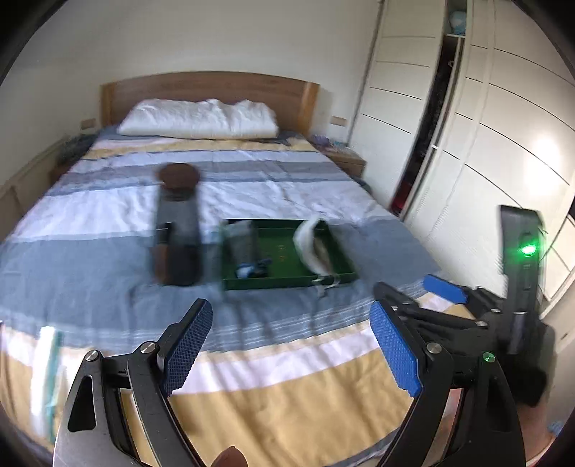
Need depth of the surface at column 435, row 184 from the camera.
A: 69.4 centimeters
B: 225.9 centimeters
C: 125.2 centimeters
D: 38.5 centimeters
C
What's the depth of the surface at column 201, row 199 in this frame?
A: 43.6 centimeters
B: 70.4 centimeters
B
Now find how far the surface at column 435, row 184 is from the surface at column 423, row 183.
A: 12.2 centimeters
B: 19.2 centimeters
C: 7.8 centimeters
D: 5.0 centimeters
A
I want to know how far the surface at column 404, row 369 is from the camera.
A: 12.1 centimeters
B: 6.7 centimeters
B
From this vantage point, how far off is the surface at column 342, row 97?
A: 170.8 centimeters
B: 98.0 centimeters
A
Say the depth of the surface at column 148, row 177.
A: 184.8 centimeters
B: 119.5 centimeters
C: 77.3 centimeters
C
Range to the surface at column 470, row 244?
A: 201.9 centimeters
B: 398.6 centimeters
C: 102.3 centimeters
C
I want to know how far the surface at column 423, row 183 is from the camera.
A: 136.5 centimeters
B: 227.8 centimeters
A
